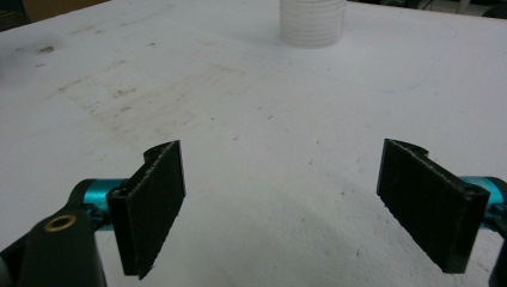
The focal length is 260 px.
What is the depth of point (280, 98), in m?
0.212
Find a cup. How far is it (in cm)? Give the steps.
Position in the image: (310, 17)
Opposite edges: (280, 23), (342, 23)
Size in pixels = 342 - 280 = 62 px
Real size ≈ 6.5 cm
Depth = focal length * real size / size in pixels = 260 * 6.5 / 62 = 27.3 cm
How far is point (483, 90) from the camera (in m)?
0.194
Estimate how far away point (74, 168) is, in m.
0.176
